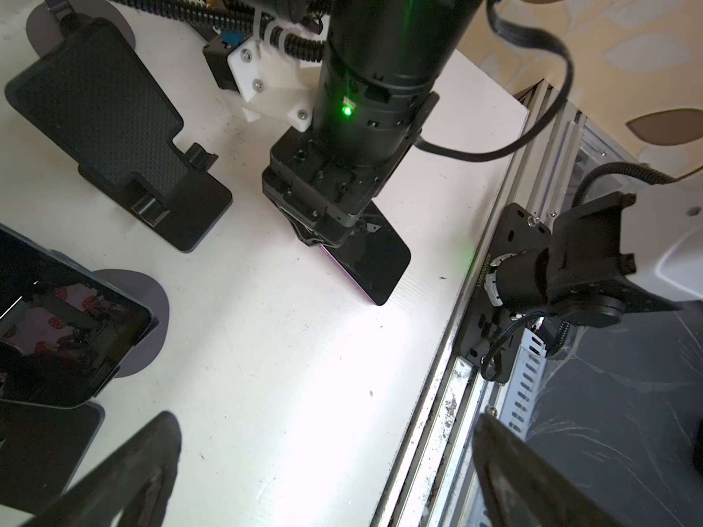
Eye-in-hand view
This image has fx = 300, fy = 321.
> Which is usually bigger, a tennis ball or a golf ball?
A tennis ball is bigger than a golf ball.
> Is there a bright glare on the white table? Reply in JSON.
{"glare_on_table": true}
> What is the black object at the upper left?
An empty phone stand
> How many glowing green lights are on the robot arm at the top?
There is one glowing green light on it.
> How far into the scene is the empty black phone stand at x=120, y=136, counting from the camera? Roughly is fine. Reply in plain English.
The camera is 17 centimetres from the empty black phone stand at x=120, y=136.
